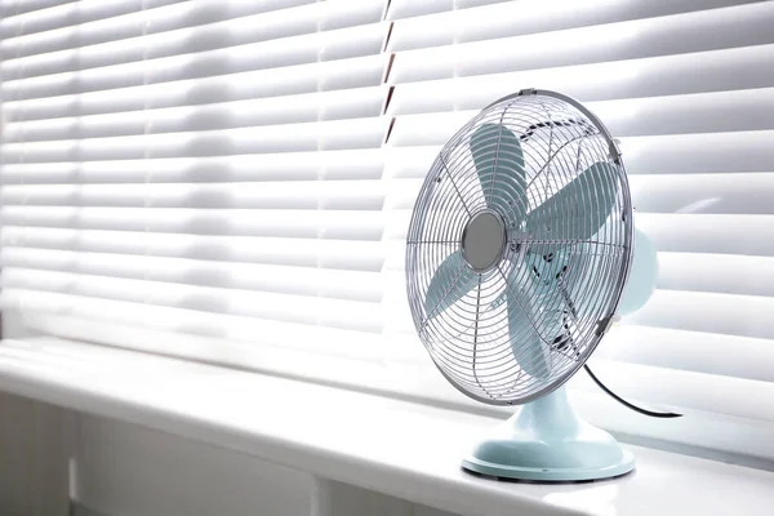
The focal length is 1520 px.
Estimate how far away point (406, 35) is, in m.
2.022
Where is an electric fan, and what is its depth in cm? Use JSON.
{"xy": [526, 275], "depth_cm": 157.0}
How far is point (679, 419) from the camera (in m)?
1.756
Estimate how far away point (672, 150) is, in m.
1.725
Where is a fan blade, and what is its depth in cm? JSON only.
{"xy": [541, 310], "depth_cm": 156.3}
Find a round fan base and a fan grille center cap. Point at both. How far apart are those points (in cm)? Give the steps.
Round fan base: at (550, 446), depth ≈ 160.6 cm
Fan grille center cap: at (484, 240), depth ≈ 160.3 cm
Gap in the image plane ≈ 22.8 cm
Depth gap = 160.6 − 160.3 = 0.3 cm
Straight-line distance = √(gap in the image plane² + depth gap²) = √(22.8² + 0.3²) = 22.8 cm
